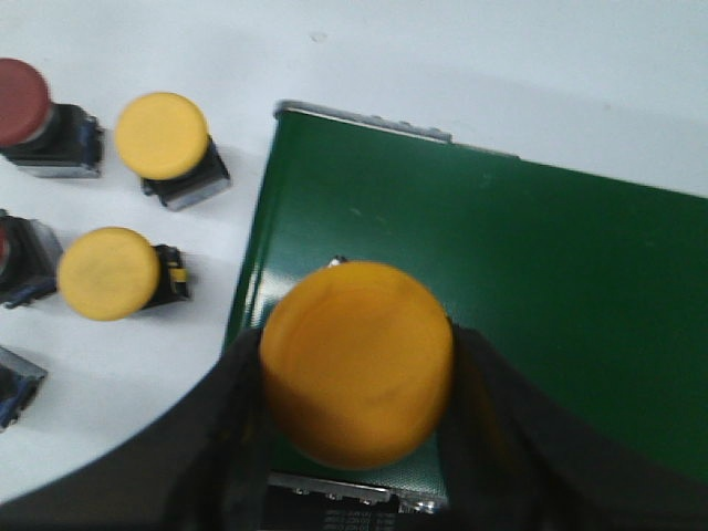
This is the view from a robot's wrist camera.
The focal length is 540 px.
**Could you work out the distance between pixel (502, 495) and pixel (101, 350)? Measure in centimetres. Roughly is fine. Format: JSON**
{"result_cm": 25}

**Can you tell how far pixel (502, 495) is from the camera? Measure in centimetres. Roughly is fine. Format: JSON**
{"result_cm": 9}

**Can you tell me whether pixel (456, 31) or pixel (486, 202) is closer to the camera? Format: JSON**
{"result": "pixel (486, 202)"}

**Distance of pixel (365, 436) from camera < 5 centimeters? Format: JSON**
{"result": false}

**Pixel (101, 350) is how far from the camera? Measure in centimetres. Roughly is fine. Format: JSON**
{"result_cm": 28}

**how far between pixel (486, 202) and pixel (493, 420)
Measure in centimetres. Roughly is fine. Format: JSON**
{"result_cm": 17}

